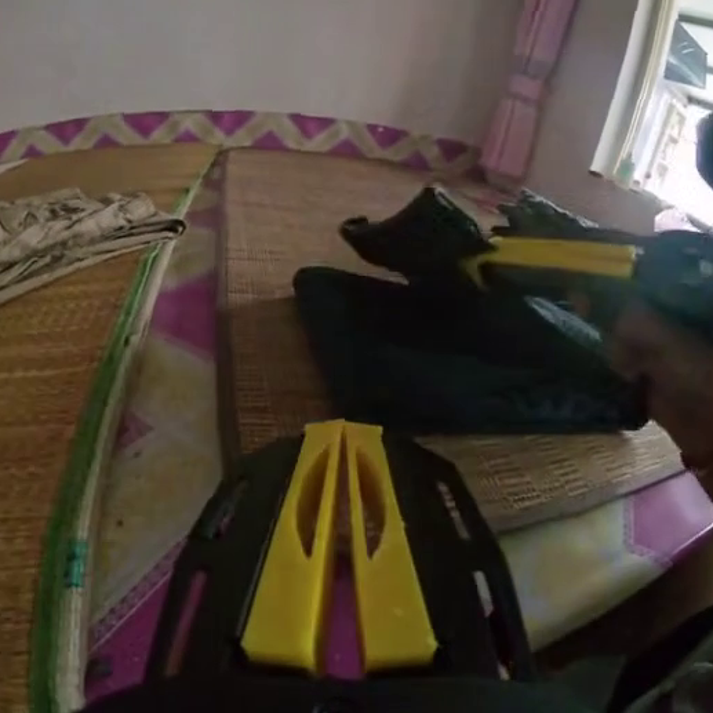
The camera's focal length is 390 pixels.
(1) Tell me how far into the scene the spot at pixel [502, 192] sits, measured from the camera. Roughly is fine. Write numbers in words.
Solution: one thousand eight hundred thirty-seven millimetres
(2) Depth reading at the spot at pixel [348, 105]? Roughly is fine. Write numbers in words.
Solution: one thousand seven hundred twenty-three millimetres
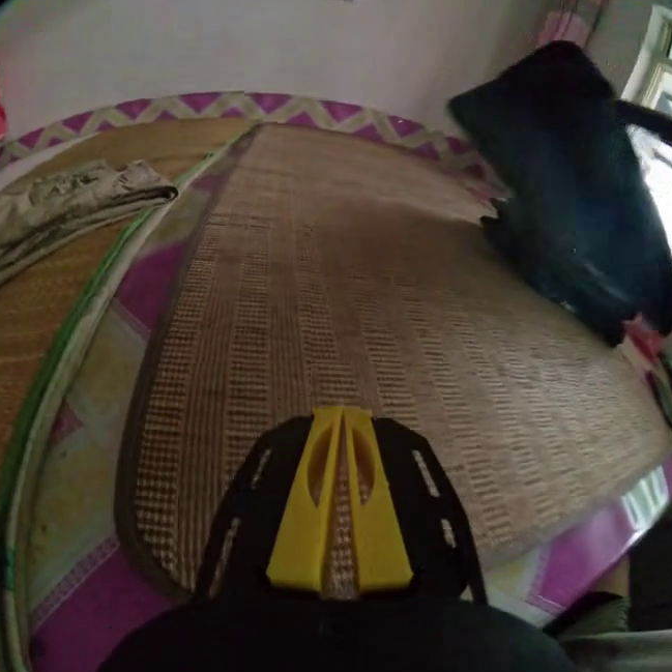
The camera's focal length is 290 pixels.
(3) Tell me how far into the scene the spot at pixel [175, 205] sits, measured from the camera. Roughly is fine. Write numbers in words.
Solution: four hundred seventy-five millimetres
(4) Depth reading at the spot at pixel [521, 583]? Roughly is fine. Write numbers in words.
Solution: one hundred fifty-eight millimetres
